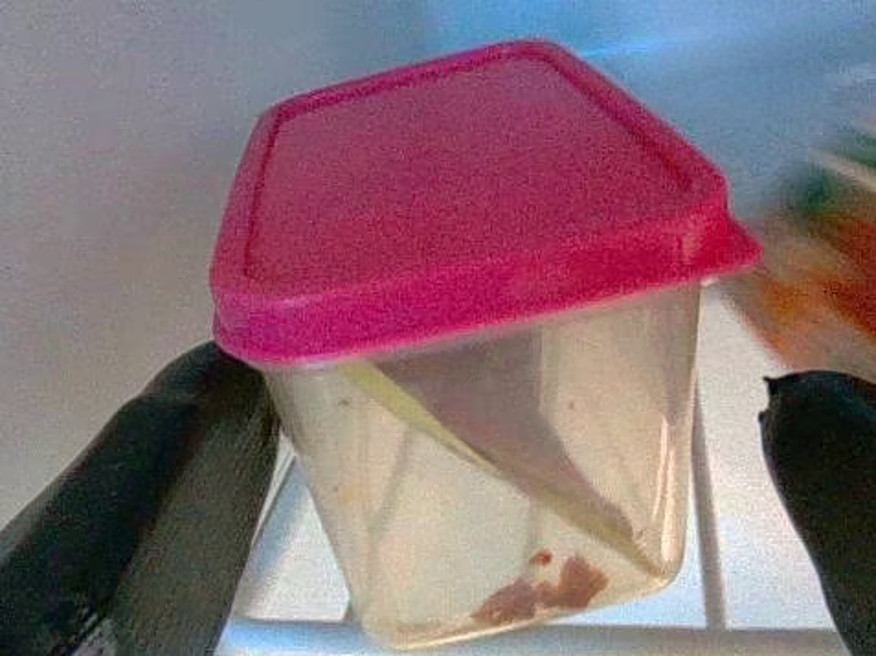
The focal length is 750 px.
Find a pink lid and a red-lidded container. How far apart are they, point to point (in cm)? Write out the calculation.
Pink lid: at (489, 186), depth ≈ 9.4 cm
Red-lidded container: at (467, 245), depth ≈ 7.8 cm
Difference in the image plane ≈ 0.9 cm
Depth difference = 9.4 − 7.8 = 1.6 cm
Total distance = √(difference in the image plane² + depth difference²) = √(0.9² + 1.6²) = 1.8 cm
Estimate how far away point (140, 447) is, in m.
0.069
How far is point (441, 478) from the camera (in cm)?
9.6
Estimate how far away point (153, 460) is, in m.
0.069
